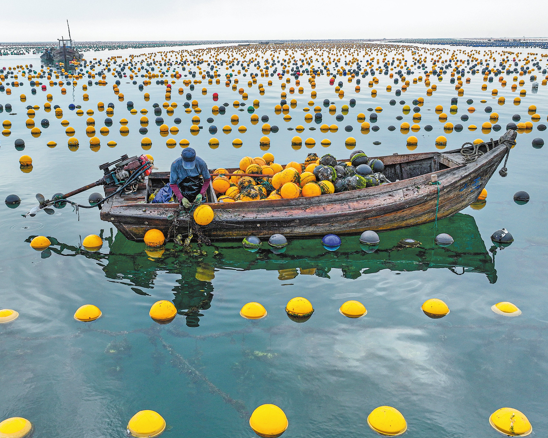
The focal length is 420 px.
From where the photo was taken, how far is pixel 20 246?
1050 cm

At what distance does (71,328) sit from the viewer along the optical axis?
24.3 ft

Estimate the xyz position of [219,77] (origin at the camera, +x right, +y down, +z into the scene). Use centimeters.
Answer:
(-637, -1655, 4954)

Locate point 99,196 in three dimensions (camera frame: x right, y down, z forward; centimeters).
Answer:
(-553, -70, 1341)

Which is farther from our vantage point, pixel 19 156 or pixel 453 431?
pixel 19 156

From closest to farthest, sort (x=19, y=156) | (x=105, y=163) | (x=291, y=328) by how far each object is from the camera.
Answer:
(x=291, y=328), (x=105, y=163), (x=19, y=156)

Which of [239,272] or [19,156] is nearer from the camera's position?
[239,272]

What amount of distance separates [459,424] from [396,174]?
27.1 feet

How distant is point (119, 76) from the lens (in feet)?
168

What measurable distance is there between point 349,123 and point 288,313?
1969 centimetres

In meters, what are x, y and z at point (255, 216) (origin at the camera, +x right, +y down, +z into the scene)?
(-0.42, -0.07, 9.88)

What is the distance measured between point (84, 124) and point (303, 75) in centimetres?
3159

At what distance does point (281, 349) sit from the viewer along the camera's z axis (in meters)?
6.83

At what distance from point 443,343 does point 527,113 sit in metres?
26.1

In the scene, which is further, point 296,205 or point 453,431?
point 296,205

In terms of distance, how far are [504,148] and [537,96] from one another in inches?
1134

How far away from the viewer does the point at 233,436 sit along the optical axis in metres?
5.31

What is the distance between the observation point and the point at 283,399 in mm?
5852

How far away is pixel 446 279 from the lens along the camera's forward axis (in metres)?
9.01

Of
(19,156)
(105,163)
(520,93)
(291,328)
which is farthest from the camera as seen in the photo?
(520,93)

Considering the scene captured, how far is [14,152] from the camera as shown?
1975 centimetres

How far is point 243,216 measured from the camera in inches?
388

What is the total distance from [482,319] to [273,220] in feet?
15.5
